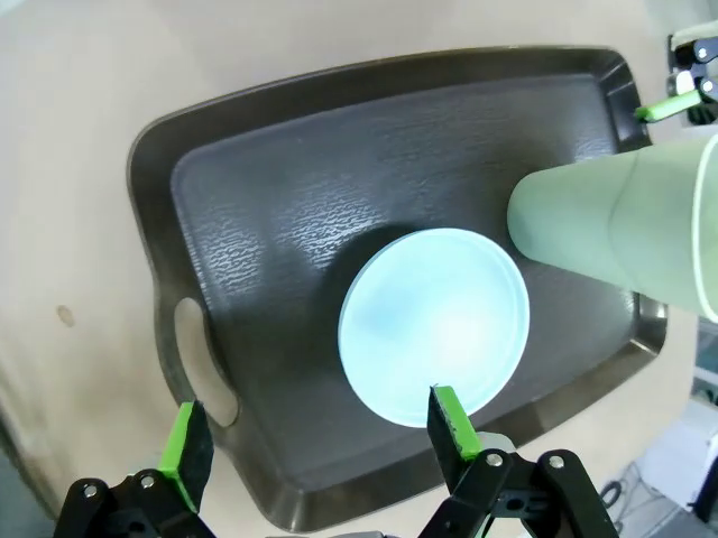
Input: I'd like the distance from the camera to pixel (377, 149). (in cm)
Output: Around 24.8 cm.
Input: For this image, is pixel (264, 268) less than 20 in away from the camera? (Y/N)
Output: Y.
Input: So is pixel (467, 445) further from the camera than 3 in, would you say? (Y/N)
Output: Y.
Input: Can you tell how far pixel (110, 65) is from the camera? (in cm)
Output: Around 20.6 cm.
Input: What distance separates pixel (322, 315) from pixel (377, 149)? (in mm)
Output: Around 110 mm.
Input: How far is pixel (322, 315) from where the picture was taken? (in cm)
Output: Around 25.6 cm.
